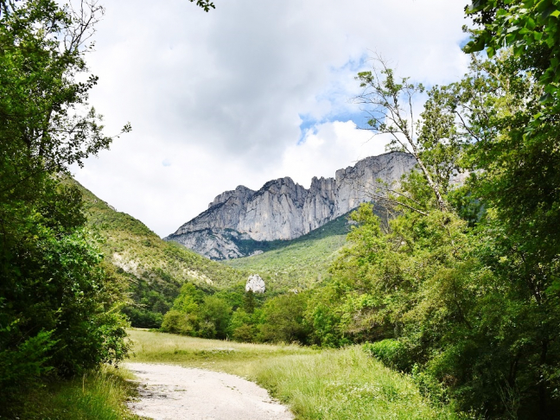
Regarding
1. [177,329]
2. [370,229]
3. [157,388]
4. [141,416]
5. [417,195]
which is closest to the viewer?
[141,416]

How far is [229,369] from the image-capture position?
1766cm

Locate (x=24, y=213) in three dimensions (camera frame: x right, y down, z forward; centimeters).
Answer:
(-361, 6, 469)

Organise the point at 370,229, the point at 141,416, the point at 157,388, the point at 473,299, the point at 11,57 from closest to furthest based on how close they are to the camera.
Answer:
the point at 11,57 → the point at 141,416 → the point at 473,299 → the point at 157,388 → the point at 370,229

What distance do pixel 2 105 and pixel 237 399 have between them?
8.30m

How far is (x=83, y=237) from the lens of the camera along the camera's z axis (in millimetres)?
7414

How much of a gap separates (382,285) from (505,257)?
226 inches

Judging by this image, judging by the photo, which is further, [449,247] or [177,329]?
[177,329]

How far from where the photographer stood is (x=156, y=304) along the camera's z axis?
69.7 meters

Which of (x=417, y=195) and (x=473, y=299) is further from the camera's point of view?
(x=417, y=195)

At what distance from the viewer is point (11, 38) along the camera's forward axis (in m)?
2.55

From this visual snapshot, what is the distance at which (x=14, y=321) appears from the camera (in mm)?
3728

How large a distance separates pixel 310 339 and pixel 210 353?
57.5 ft

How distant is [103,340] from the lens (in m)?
7.76

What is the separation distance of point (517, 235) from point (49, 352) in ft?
28.9

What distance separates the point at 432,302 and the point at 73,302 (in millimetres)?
8514

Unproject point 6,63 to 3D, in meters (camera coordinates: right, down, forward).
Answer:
(-3.56, -1.91, 4.33)

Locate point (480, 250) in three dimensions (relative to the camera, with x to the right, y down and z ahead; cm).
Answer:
(486, 97, 755)

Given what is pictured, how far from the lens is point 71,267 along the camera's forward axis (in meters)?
6.48

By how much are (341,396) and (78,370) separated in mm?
5668

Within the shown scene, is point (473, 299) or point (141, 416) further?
point (473, 299)

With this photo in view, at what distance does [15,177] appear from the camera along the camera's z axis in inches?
150

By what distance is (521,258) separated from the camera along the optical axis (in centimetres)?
682
